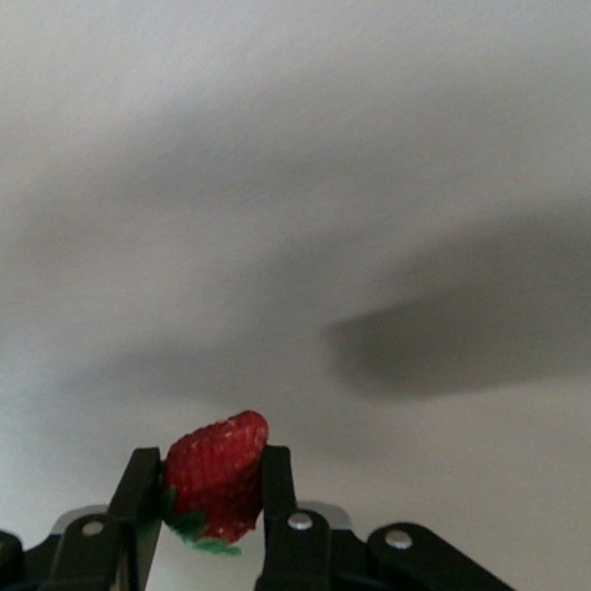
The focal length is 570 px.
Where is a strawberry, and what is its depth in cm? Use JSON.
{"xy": [213, 464], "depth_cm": 14.5}
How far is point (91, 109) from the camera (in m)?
0.197
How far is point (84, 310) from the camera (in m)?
0.242
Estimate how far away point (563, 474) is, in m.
0.183
